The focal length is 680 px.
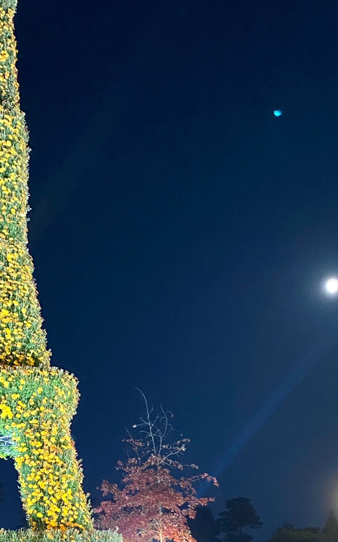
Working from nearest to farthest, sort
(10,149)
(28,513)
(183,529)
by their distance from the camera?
(28,513) < (10,149) < (183,529)

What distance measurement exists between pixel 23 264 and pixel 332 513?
44.2m

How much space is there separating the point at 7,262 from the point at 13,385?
186 centimetres

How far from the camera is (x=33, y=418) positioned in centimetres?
851

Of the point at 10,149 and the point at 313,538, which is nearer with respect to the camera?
the point at 10,149

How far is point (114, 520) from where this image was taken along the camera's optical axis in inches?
880

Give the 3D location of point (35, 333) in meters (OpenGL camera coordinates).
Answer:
(-1.85, -0.87, -9.33)

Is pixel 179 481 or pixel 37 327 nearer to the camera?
pixel 37 327

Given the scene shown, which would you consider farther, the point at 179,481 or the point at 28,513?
the point at 179,481

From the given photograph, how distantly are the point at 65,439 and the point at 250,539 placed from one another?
59245 mm

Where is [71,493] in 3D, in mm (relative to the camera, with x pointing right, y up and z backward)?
(-1237, -2817, -8400)

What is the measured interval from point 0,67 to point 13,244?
113 inches

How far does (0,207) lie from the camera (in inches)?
381

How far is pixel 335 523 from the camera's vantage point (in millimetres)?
44733

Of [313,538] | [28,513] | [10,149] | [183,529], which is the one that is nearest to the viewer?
[28,513]

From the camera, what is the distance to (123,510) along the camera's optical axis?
2312 centimetres

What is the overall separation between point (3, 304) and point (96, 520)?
64.7ft

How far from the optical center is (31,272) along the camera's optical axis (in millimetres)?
9846

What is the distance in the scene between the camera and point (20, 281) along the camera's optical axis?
9.42 meters

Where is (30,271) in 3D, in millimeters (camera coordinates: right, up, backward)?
(-1988, -6, -9699)

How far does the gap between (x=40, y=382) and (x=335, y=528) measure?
3888 centimetres

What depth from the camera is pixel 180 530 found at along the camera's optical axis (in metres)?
21.1

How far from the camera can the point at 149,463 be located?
74.6ft
